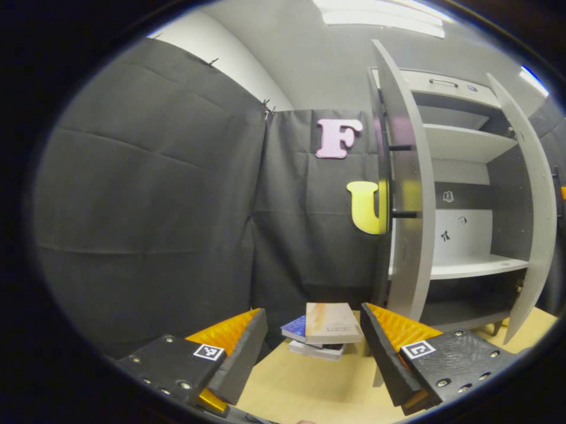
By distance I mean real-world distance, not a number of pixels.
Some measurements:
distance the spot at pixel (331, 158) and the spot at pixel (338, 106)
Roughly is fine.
Straight line: 2500 mm.

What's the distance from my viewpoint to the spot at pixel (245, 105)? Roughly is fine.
Depth: 1031 mm.

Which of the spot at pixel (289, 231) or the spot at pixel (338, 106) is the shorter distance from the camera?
The spot at pixel (289, 231).

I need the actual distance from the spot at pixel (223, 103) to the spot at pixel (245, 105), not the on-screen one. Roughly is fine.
My estimate is 224 mm.

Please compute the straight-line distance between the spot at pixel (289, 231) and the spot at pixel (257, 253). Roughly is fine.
The distance is about 241 mm.

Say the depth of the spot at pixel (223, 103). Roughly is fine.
The camera is 855 mm from the spot at pixel (223, 103).

